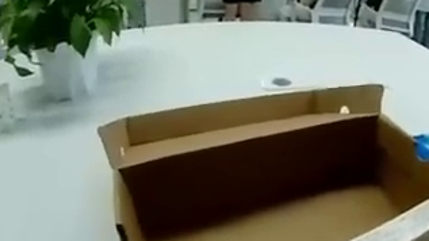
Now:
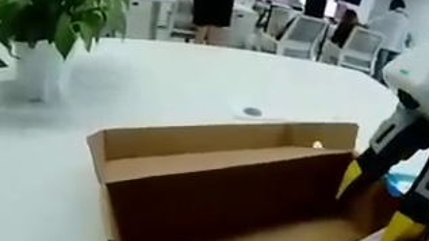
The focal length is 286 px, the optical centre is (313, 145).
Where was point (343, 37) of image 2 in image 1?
[377, 0]
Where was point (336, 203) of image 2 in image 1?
[365, 169]
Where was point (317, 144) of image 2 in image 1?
[344, 108]
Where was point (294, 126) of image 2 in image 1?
[319, 93]
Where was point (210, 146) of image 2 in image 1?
[234, 121]
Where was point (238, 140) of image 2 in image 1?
[263, 111]
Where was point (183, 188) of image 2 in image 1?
[196, 166]
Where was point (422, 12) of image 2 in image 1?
out of view
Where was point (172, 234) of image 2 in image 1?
[192, 213]
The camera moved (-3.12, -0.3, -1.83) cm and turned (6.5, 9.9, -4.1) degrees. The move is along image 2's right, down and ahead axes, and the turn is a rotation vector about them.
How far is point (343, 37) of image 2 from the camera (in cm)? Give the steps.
Same point in image 1: (377, 0)
Lens distortion: too large to triangulate
Estimated depth ~ 330.4 cm
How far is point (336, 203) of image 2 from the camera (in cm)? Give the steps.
Same point in image 1: (365, 169)
Lens distortion: small
Without the rotation = (365, 169) rotated by (-6.5, -9.9, 4.1) degrees = (312, 203)
Disparity in x = 312 - 336 = -24 px
Pixels from centre = 312 - 313 = -1 px
Depth = (focal length * move right - pixels from centre * move ahead) / disparity = (286 * (-3.12) - (-1) * (-1.83)) / (-24) = (-892.32 - 1.83) / (-24) = -894.15 / (-24) = 37.3 cm
